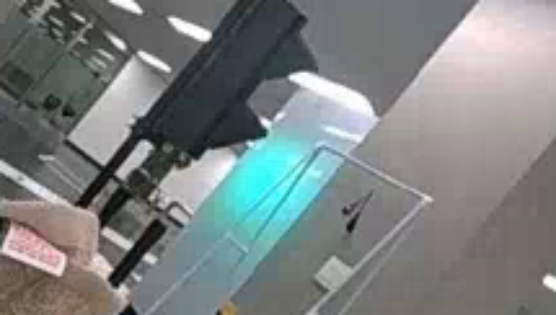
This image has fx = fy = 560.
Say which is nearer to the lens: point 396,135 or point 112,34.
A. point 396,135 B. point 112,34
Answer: A.
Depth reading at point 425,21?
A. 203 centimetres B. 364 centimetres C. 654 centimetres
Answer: B.
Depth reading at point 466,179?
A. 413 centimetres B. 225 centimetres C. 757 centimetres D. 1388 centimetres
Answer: B.
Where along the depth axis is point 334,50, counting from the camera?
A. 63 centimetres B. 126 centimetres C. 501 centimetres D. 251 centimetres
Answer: C.
